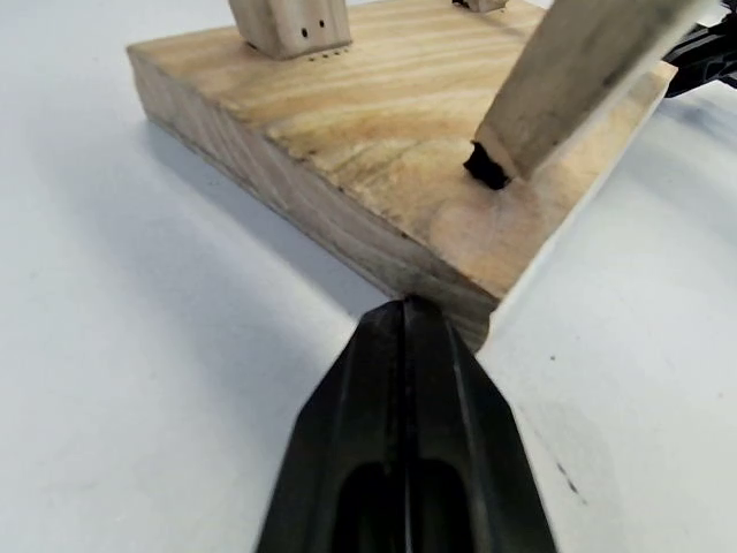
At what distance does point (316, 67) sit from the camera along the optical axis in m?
0.13

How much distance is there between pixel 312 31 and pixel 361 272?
0.10 m

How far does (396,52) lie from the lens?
0.491ft

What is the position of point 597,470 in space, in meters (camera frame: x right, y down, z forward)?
(0.051, 0.043, 0.086)

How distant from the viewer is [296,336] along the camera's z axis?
0.10m

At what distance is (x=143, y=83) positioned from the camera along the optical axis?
0.444 feet

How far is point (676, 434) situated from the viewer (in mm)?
95

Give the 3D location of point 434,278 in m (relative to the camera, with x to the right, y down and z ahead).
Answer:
(0.011, -0.004, 0.085)

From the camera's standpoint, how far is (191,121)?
0.13 m

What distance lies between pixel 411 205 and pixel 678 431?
0.10 metres

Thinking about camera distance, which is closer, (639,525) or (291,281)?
(639,525)

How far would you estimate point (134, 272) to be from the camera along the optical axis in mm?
103

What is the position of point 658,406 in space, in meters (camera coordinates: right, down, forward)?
(0.076, 0.032, 0.099)

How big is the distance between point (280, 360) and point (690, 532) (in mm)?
109

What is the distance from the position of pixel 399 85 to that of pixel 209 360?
4.46 inches

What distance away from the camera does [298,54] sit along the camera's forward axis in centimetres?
13.7

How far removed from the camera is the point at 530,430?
0.293 ft

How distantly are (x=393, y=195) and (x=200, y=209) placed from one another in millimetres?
74

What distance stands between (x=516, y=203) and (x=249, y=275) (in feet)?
0.27

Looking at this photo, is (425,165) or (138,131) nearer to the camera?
(425,165)
